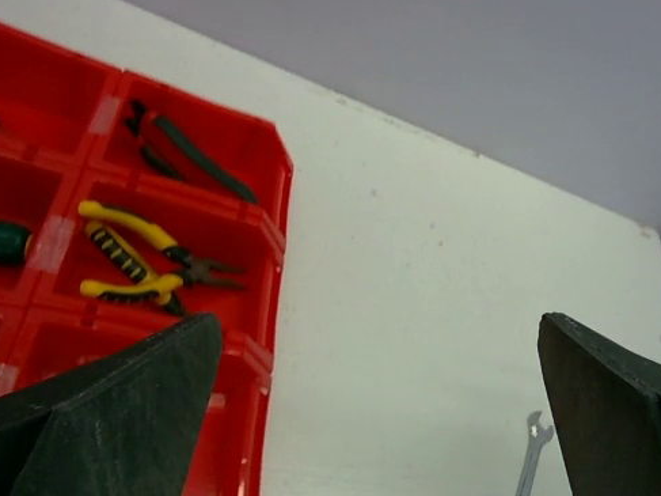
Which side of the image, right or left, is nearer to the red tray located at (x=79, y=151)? Left
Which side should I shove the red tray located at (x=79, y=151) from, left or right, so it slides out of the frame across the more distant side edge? Left
